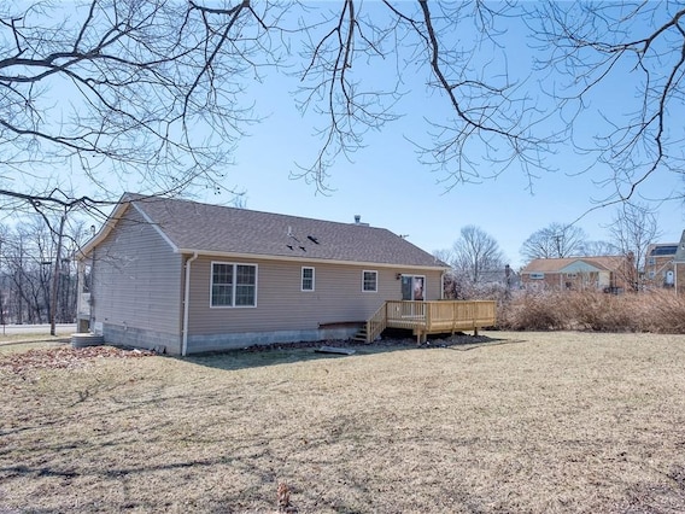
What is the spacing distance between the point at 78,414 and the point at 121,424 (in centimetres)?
94

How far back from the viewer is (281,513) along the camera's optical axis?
3.56 metres

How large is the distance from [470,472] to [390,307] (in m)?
12.2

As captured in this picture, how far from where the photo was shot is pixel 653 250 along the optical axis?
44010 mm

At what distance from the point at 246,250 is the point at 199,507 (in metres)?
10.3

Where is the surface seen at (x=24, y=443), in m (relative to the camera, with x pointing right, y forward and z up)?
(-3.41, 5.40, -2.00)

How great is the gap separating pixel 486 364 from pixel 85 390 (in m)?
7.83

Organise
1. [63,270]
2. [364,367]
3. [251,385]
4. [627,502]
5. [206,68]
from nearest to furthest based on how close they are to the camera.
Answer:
[627,502] → [206,68] → [251,385] → [364,367] → [63,270]

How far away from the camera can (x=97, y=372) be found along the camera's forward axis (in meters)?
10.1

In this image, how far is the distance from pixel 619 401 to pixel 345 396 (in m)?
3.98

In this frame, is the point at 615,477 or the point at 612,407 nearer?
the point at 615,477

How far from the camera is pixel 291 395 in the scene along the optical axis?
770 cm

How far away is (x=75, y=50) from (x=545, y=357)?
11.1 m

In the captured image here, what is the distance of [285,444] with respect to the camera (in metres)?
5.16

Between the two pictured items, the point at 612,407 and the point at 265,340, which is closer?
the point at 612,407

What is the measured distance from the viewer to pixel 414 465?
178 inches

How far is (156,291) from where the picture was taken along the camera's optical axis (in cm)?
1383

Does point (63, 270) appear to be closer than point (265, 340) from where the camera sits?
No

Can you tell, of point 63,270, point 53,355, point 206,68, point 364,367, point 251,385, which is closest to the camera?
point 206,68

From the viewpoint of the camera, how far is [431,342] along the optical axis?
51.5 ft

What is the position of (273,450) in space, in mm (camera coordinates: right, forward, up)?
(-691, 4967, -1935)

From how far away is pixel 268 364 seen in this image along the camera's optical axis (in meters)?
11.0

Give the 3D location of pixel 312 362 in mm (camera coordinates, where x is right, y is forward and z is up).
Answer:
(-670, 11316, -2410)
